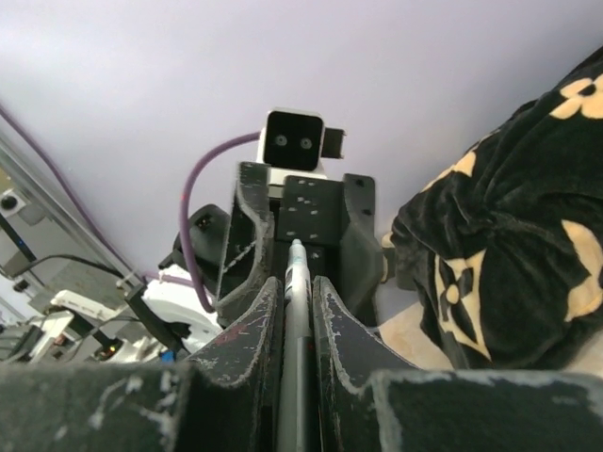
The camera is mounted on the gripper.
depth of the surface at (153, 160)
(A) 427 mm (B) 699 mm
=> B
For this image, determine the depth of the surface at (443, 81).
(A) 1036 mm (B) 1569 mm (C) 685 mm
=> C
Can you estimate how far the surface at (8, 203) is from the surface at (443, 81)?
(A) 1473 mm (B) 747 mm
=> B
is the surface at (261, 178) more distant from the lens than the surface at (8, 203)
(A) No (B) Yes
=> A
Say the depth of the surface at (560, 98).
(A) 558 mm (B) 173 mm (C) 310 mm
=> A
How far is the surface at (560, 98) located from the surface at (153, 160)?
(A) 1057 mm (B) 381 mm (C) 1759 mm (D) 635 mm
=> D
